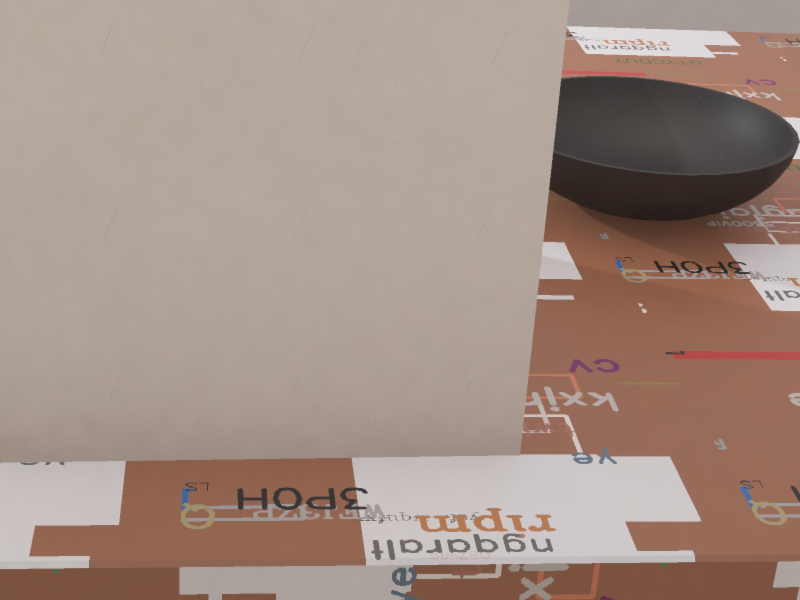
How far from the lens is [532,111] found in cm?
61.6

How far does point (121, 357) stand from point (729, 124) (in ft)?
1.718

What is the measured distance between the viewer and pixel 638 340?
2.613 ft

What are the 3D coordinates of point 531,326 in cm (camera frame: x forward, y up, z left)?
(65.8, -1.1, -5.6)

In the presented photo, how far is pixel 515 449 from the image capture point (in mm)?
684

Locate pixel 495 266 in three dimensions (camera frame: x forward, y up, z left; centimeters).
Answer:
(64.4, 1.4, -4.0)

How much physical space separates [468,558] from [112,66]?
236 mm

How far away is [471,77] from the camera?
606 millimetres

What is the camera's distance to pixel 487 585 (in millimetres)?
617

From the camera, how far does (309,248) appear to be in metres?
0.629

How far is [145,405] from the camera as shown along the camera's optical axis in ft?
2.136

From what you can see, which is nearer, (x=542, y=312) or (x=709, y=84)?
(x=542, y=312)

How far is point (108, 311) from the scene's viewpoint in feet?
2.068

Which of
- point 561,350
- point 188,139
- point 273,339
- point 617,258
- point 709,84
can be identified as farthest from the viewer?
point 709,84

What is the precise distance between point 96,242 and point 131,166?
3.5cm

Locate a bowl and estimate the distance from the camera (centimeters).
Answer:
(663, 143), 103.4 centimeters

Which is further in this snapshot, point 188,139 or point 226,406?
point 226,406

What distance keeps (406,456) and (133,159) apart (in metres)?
0.180
